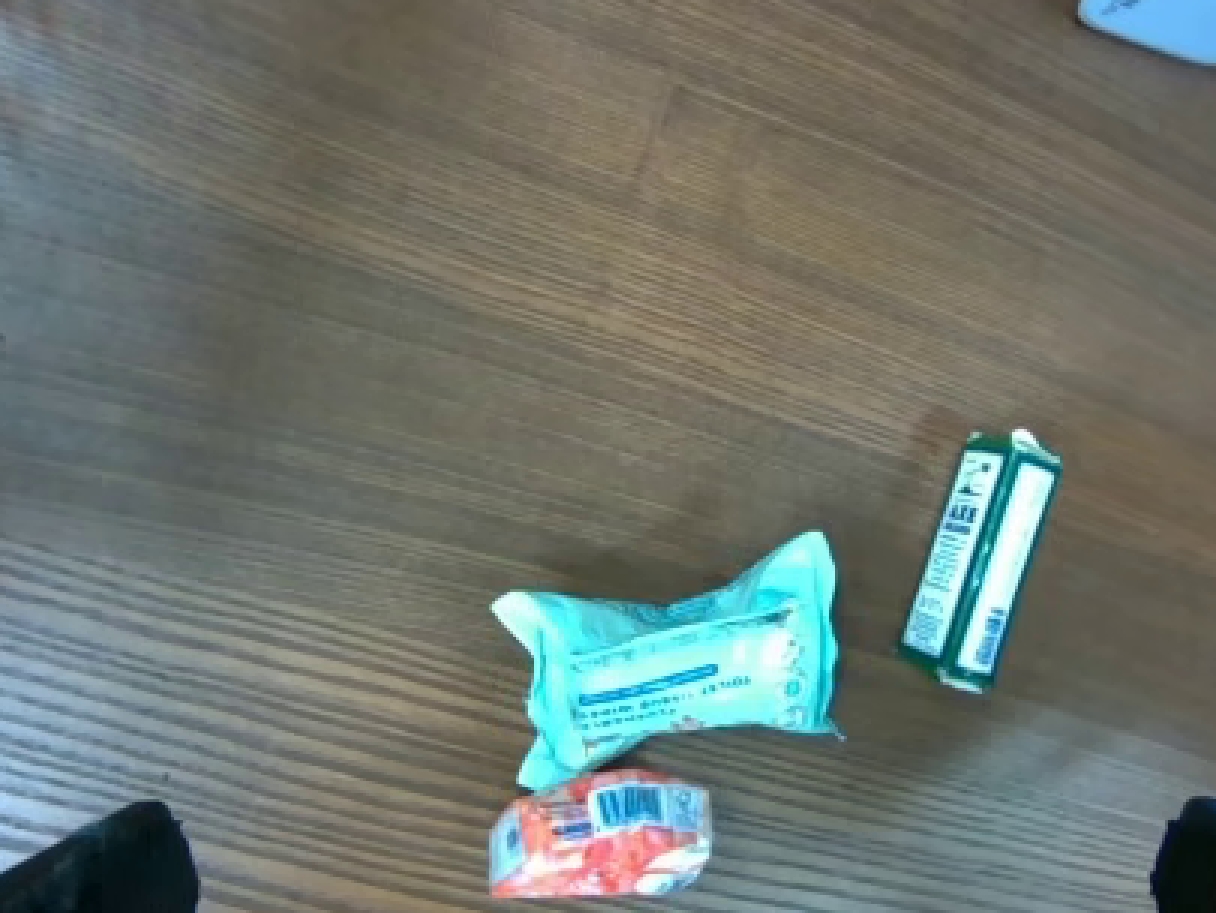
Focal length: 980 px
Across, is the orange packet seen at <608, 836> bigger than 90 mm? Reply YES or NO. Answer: NO
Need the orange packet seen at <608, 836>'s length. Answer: 74 mm
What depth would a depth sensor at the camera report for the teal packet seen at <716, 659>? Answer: 336 mm
